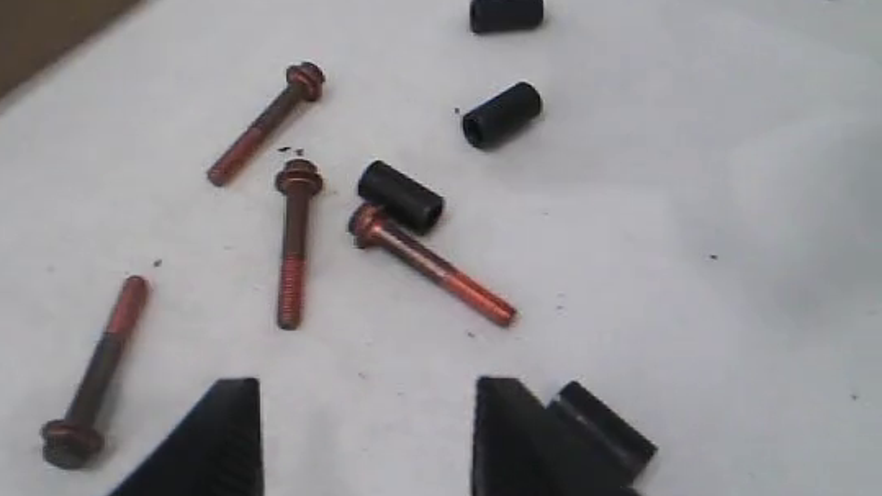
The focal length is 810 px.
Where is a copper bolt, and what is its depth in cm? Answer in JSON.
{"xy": [370, 226], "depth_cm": 31.4}
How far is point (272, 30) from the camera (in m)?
0.407
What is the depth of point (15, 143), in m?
0.360
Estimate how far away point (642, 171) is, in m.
0.346
